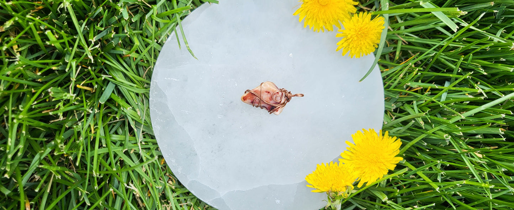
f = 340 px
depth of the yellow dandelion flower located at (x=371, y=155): 21.9 centimeters
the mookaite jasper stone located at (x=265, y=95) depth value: 22.3 centimeters
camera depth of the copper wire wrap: 22.4 centimeters
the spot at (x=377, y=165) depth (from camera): 22.0 centimeters
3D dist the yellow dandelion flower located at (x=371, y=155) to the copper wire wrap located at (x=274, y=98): 7.2 centimeters
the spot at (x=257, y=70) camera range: 24.1 centimeters
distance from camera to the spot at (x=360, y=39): 22.9 centimeters
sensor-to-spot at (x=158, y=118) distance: 23.6 centimeters
